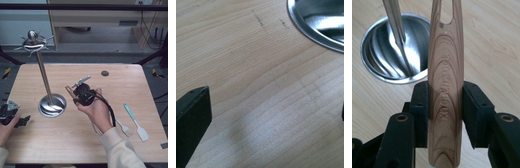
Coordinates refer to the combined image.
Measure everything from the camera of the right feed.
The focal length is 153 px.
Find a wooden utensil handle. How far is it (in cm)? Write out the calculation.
Location: (446, 87)
Edge pixels: (429, 84), (462, 84)
Apparent size = 462 − 429 = 33 px
Physical size ≈ 2.1 cm
Distance = focal length × physical size / apparent size = 153 × 2.1 / 33 = 9.7 cm
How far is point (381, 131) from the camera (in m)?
0.224
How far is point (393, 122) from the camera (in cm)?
6.6
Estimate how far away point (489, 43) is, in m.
0.282
